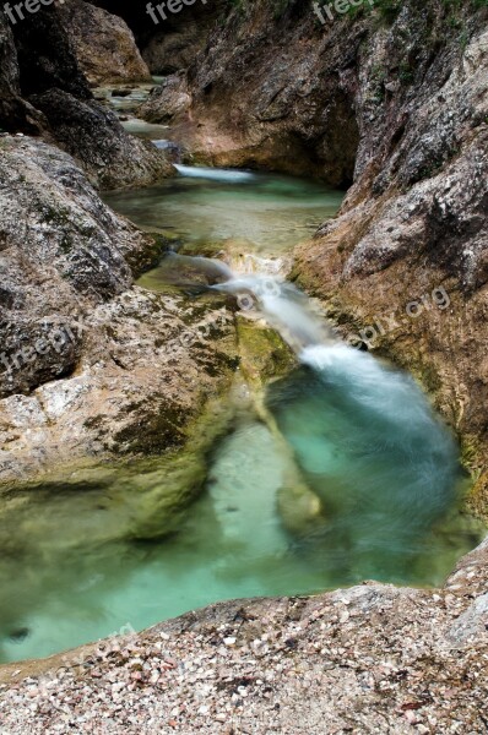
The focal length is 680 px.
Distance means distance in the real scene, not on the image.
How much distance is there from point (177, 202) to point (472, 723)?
33.8 ft

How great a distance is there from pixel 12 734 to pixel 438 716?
197 centimetres

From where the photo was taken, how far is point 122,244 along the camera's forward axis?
848cm

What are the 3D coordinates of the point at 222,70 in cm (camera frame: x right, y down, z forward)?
(-51, -700, 1591)

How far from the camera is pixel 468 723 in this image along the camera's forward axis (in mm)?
2941

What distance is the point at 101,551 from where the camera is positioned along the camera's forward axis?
5.14 meters

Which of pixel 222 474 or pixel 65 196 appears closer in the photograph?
pixel 222 474

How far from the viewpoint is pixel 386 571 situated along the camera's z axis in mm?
5027

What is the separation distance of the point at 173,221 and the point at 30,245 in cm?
405

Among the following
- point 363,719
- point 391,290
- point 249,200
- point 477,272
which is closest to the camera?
point 363,719

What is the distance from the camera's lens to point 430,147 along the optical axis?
7543 millimetres

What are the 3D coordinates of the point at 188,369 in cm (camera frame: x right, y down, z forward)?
(-56, 2, 684)

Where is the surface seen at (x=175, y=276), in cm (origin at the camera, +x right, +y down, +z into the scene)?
(-85, -115, 848)

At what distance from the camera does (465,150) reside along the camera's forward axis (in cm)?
702

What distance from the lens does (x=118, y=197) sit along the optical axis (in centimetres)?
1219

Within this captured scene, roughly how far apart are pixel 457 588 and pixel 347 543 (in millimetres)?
1434

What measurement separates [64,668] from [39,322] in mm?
3585

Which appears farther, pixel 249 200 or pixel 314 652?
pixel 249 200

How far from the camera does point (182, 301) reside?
772 centimetres

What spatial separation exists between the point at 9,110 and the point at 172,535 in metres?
8.68

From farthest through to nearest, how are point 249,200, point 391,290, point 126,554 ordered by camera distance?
point 249,200, point 391,290, point 126,554

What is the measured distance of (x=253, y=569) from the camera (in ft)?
16.8

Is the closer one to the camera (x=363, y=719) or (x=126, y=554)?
(x=363, y=719)
